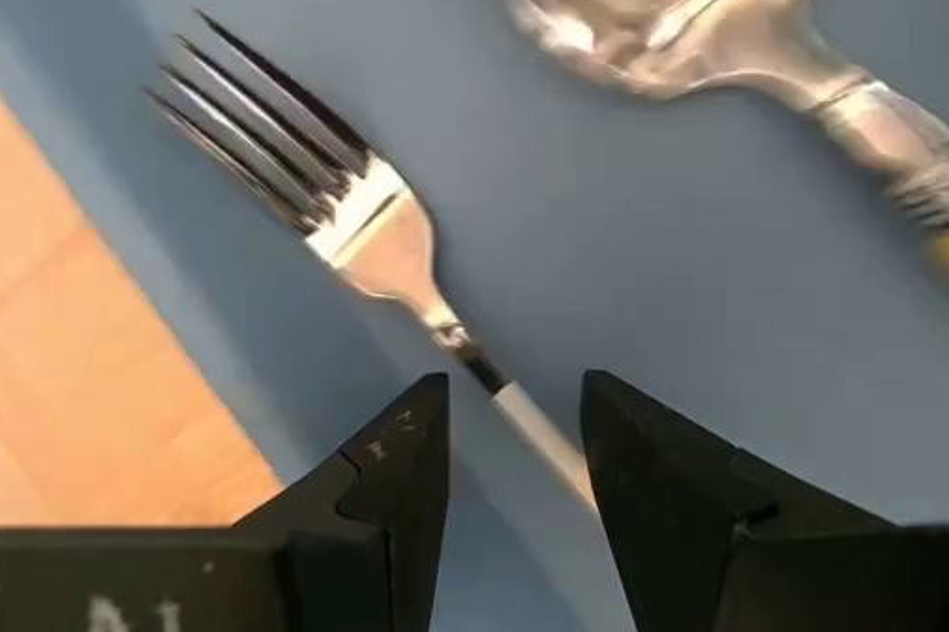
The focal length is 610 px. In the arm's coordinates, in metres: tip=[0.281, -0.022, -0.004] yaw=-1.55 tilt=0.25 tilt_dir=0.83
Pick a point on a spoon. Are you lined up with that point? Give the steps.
Spoon: at (700, 34)
Spot straight below the gripper: (522, 388)
Error right in the image ≈ 0.029 m
Error up in the image ≈ 0.064 m
Image right, in the arm's axes = (cos(yaw), sin(yaw)) = (cos(-1.55), sin(-1.55)) = (0.021, -1.000)
Image up, in the arm's axes = (-sin(yaw), cos(yaw)) = (1.000, 0.021)
Move = error right × image right + error up × image up = 0.029 × (0.021, -1.000) + 0.064 × (1.000, 0.021) = (0.065, -0.028) m
Goal = tip + move = (0.281, -0.022) + (0.065, -0.028) = (0.346, -0.050) m
Distance to move = √(0.065² + (-0.028)²) = 0.071 m
Lined up (within 0.02 m)? 0.071 ≥ 0.02, so no
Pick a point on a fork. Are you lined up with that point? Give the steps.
Fork: at (306, 184)
Spot straight below the gripper: (522, 388)
Error right in the image ≈ -0.042 m
Error up in the image ≈ 0.040 m
Image right, in the arm's axes = (cos(yaw), sin(yaw)) = (cos(-1.55), sin(-1.55)) = (0.021, -1.000)
Image up, in the arm's axes = (-sin(yaw), cos(yaw)) = (1.000, 0.021)
Move = error right × image right + error up × image up = -0.042 × (0.021, -1.000) + 0.040 × (1.000, 0.021) = (0.039, 0.043) m
Goal = tip + move = (0.281, -0.022) + (0.039, 0.043) = (0.320, 0.021) m
Distance to move = √(0.039² + 0.043²) = 0.058 m
Lined up (within 0.02 m)? 0.058 ≥ 0.02, so no
